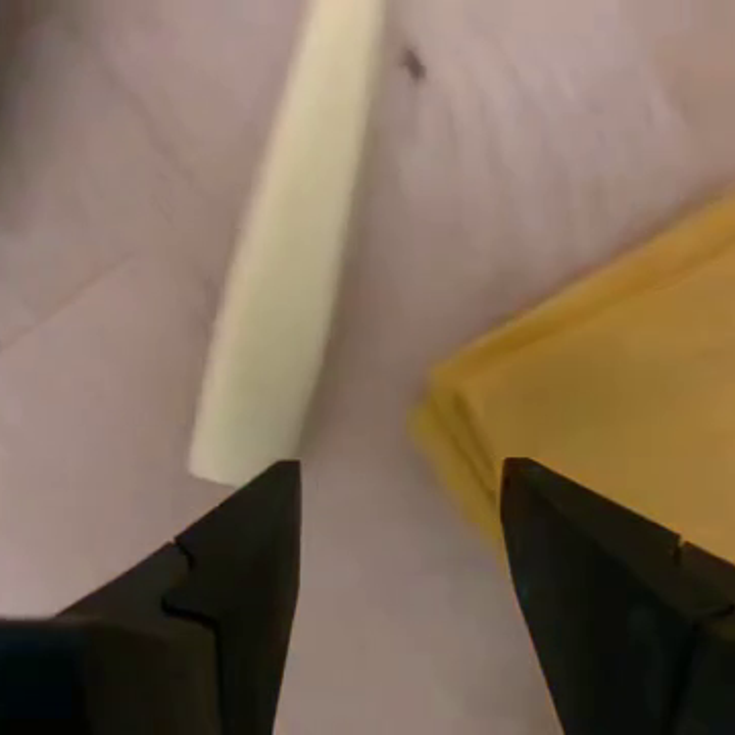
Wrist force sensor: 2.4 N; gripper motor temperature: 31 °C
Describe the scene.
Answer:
Two dark gripper fingers reach in from the bottom of the view over a pale, pinkish surface. A long, pale yellow object that looks like a handle lies at the upper left, and a folded yellow item that looks like cloth is on the right. There is also a small dark mark near the top.
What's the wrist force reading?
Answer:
2.4 N
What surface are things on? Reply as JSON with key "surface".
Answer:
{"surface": "pale, pinkish wood-look surface"}
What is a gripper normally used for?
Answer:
A gripper is used for grasping and holding objects.
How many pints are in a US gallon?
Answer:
There are 8 pints in a US gallon.
Does the TCP fall short of the pale-yellow-handled utensil near (282, 243) after 2 inches along its heading? Write 1 for yes and 0 for no.
Answer:
0
Estimate the sideways and vertical offset of the pale-yellow-handled utensil near (282, 243) from the gripper's line of sight.
Answer:
Left: 0.8 inches, then up: 1.4 inches.
